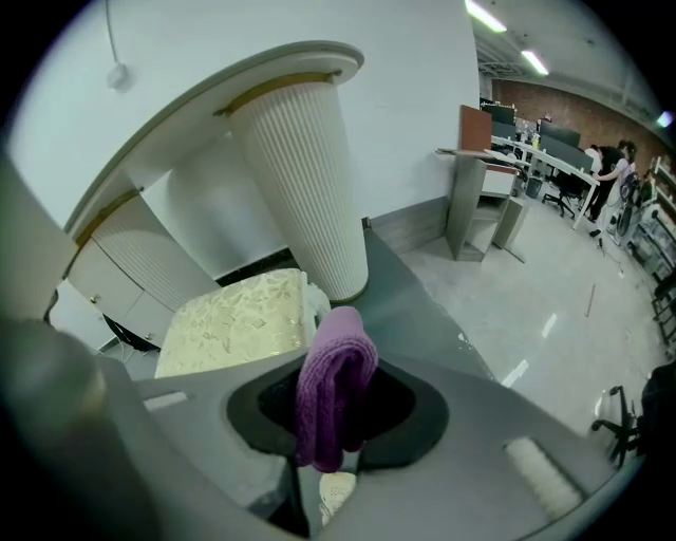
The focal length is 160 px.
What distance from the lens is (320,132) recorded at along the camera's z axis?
0.259 metres

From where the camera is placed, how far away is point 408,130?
25.82 inches

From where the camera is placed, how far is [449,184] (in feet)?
3.148

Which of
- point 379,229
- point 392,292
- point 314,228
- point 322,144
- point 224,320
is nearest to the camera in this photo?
point 224,320

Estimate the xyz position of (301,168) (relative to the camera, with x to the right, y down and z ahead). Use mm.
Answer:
(-75, -212, 296)

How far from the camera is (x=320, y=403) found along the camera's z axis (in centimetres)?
7.5

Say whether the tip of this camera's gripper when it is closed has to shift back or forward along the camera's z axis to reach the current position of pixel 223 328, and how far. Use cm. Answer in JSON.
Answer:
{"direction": "forward", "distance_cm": 10.2}

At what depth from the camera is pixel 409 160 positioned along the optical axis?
0.776 m

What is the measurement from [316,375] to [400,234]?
117.0 cm

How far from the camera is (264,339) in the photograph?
18.4 centimetres

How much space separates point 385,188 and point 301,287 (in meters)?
0.859

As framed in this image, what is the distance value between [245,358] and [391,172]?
1012mm

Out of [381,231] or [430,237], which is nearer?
[381,231]

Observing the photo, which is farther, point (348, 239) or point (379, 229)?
point (379, 229)

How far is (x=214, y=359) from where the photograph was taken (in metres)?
0.175

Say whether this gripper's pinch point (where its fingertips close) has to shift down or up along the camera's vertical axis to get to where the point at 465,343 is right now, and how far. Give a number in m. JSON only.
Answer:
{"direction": "down", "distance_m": 0.210}

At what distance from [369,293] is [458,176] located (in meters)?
1.016

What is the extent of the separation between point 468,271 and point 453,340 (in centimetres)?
75.0

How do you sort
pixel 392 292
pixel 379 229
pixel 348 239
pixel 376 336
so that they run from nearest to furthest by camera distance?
pixel 348 239 < pixel 376 336 < pixel 392 292 < pixel 379 229

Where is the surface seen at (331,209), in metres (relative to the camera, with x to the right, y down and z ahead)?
(-0.017, -0.150, 0.384)

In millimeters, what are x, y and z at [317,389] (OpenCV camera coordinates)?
(-11, 65, 75)

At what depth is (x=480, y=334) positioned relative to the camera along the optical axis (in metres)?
0.675

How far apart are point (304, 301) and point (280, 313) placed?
46 millimetres

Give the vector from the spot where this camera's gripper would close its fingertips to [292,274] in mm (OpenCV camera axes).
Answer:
(-73, -45, 168)

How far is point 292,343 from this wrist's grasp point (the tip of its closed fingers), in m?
0.100

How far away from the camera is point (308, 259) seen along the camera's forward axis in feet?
1.664

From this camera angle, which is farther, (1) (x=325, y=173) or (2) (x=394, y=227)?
(2) (x=394, y=227)
